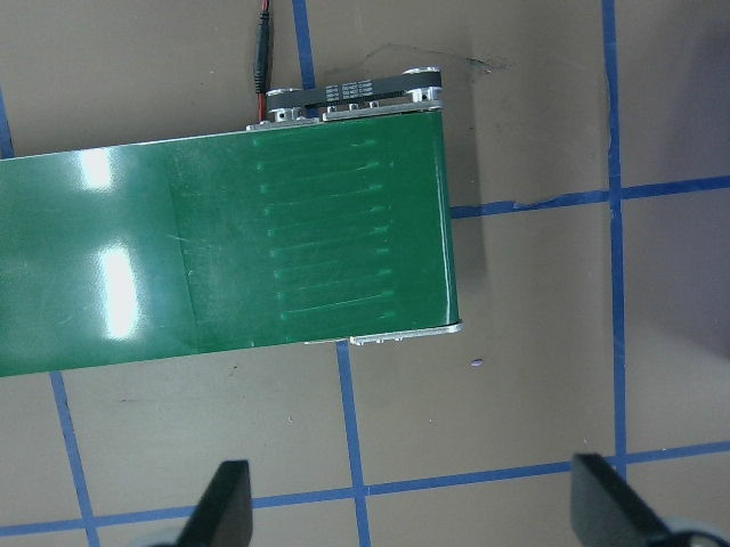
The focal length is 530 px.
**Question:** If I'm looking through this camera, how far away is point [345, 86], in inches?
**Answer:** That's 14.2 inches.

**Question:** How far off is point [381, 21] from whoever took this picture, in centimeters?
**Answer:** Estimated at 40.6 centimeters.

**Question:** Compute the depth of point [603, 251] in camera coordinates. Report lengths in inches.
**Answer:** Its depth is about 17.4 inches.

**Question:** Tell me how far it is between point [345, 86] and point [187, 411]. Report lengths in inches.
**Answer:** Looks like 11.9 inches.

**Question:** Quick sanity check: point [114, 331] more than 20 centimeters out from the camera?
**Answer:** Yep.

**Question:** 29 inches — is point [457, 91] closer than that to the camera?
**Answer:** Yep.

